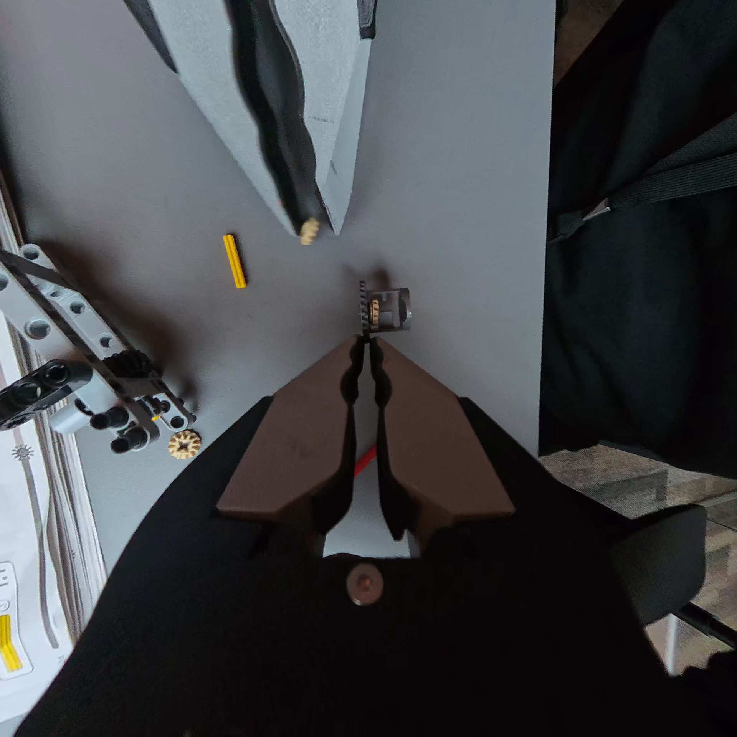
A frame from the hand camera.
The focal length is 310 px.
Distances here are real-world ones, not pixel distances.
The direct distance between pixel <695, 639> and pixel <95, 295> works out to 288.3 centimetres.
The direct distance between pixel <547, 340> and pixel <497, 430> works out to 21.3 centimetres.
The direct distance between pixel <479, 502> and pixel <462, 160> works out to 19.2 centimetres.
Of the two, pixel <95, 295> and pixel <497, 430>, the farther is pixel <95, 295>.
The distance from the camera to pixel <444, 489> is 6.9 centimetres.
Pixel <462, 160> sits 18.1 centimetres from the camera.
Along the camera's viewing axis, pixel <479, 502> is 6.6 centimetres out.
